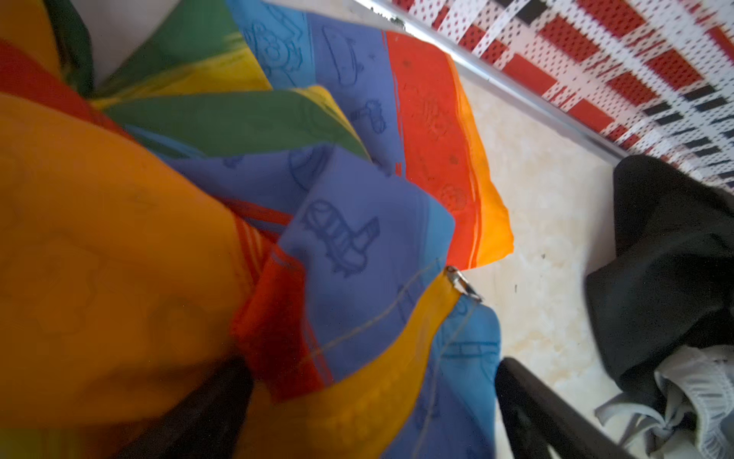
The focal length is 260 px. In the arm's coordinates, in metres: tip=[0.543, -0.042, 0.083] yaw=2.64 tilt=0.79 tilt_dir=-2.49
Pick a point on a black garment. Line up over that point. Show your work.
Black garment: pixel (661, 295)
Spot straight below the gripper: (328, 345)
Gap right in the image ≈ 0.303 m
Gap up in the image ≈ 0.024 m
Image right, in the arm's axes = (cos(yaw), sin(yaw)) = (cos(2.64), sin(2.64)) = (-0.877, 0.481)
Image up, in the arm's axes = (-sin(yaw), cos(yaw)) = (-0.481, -0.877)
Move = gap right × image right + gap up × image up = 0.303 × (-0.877, 0.481) + 0.024 × (-0.481, -0.877) = (-0.277, 0.125) m
New position = tip + move = (0.543, -0.042) + (-0.277, 0.125) = (0.266, 0.083) m
Length of the move = √((-0.277)² + 0.125²) = 0.304 m
Lined up before moving (within 0.02 m)? 0.304 ≥ 0.02, so no
